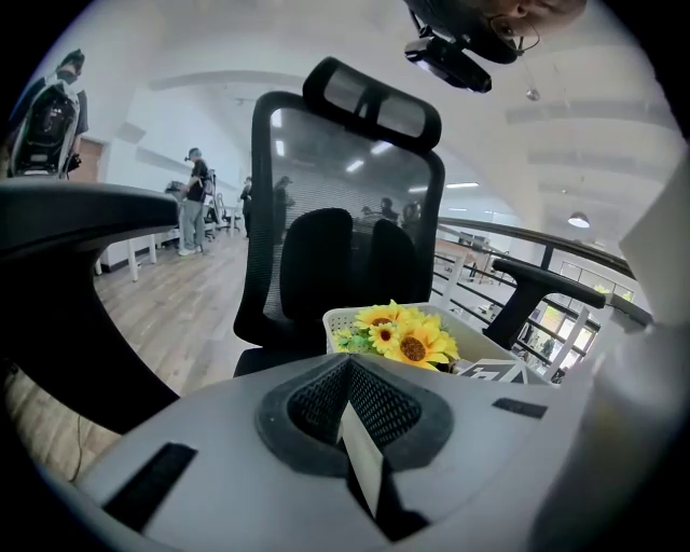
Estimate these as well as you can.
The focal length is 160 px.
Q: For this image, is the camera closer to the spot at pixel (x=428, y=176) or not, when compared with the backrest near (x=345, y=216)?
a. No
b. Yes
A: a
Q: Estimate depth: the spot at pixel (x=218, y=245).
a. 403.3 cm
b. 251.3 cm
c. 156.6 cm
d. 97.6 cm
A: b
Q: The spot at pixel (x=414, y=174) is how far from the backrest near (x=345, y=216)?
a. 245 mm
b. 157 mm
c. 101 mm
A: a
